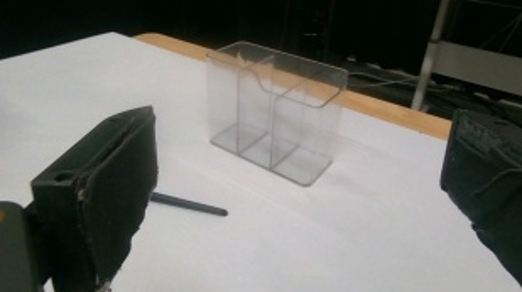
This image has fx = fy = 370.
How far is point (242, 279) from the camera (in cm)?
25.7
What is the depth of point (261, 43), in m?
1.71
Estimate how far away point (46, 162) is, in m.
0.36
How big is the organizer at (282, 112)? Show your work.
Real span ≈ 13.3 cm
Edge pixels: (208, 94), (337, 131)
Span in the image = sqrt((337 - 208)^2 + (131 - 94)^2) = 134 px
